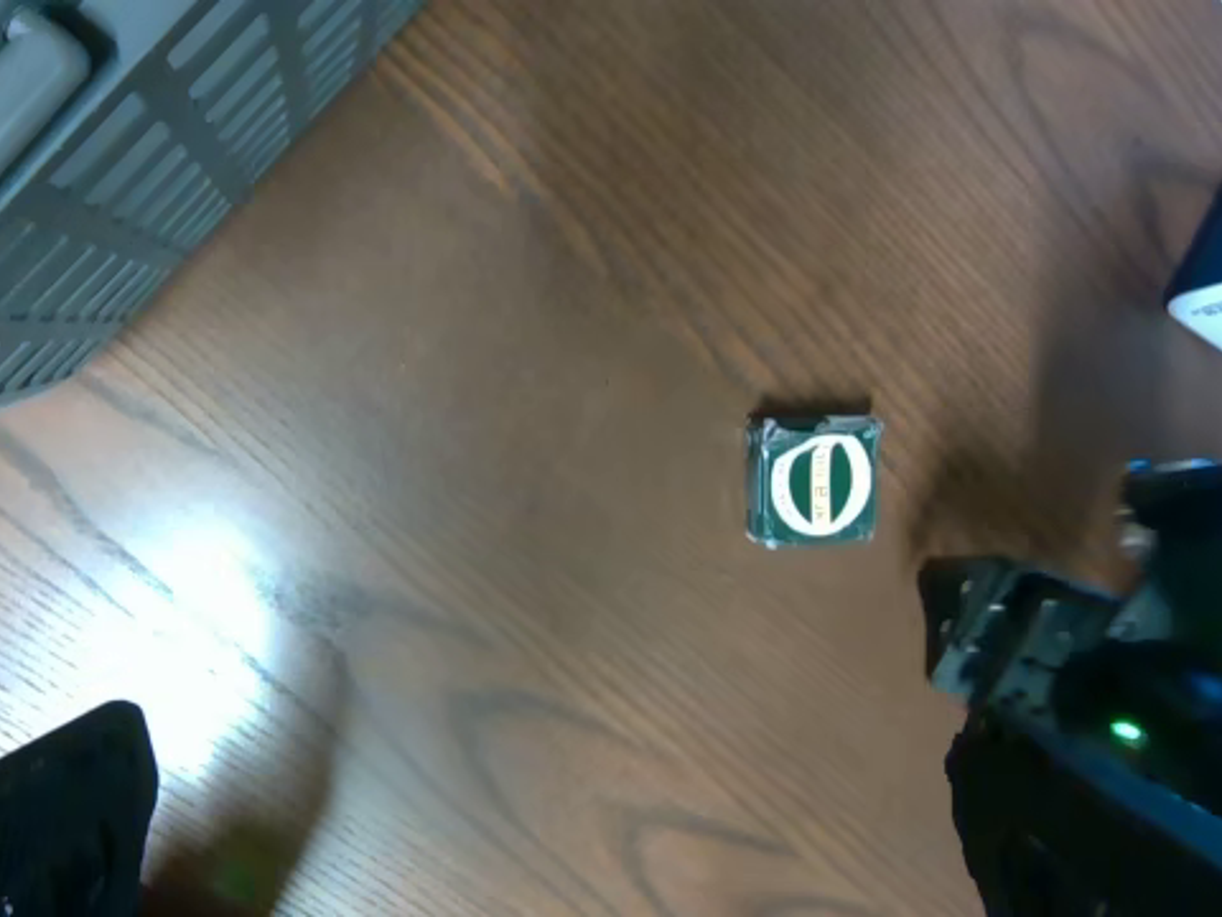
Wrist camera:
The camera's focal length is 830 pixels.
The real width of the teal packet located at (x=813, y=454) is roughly 6.4 cm.
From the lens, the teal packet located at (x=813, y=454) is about 41.2 cm away.
